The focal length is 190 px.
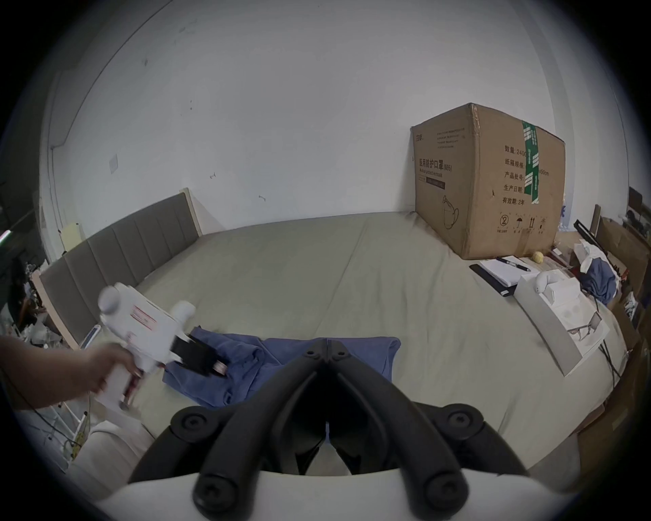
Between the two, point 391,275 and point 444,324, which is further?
point 391,275

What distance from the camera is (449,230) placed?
625 mm

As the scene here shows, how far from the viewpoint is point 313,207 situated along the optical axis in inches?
44.28

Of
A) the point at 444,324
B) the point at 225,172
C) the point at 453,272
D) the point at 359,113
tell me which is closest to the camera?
the point at 444,324

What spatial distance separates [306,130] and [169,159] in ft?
3.49

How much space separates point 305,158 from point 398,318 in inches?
37.99

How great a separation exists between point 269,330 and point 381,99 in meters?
1.18

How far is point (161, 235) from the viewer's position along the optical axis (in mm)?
886

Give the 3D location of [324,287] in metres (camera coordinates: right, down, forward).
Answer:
(-0.002, 0.071, 0.507)

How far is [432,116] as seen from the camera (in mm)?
776

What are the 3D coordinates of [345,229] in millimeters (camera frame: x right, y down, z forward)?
(93, -145, 876)

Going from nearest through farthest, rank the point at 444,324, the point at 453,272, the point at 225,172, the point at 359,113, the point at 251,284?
1. the point at 444,324
2. the point at 453,272
3. the point at 251,284
4. the point at 359,113
5. the point at 225,172

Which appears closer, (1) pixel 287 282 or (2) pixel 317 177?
(1) pixel 287 282

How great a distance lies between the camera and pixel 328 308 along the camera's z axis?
43.1 centimetres

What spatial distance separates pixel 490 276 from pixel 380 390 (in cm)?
58.6

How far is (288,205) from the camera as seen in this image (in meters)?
1.13

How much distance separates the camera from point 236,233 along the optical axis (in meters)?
1.09

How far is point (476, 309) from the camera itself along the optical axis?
34.7cm

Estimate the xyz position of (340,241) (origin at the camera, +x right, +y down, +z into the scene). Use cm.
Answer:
(6.2, -7.6, 75.7)

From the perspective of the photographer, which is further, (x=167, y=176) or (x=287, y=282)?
(x=167, y=176)

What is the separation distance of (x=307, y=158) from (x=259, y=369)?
1.03 m

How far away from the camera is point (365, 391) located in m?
0.06

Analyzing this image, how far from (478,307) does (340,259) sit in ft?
1.42
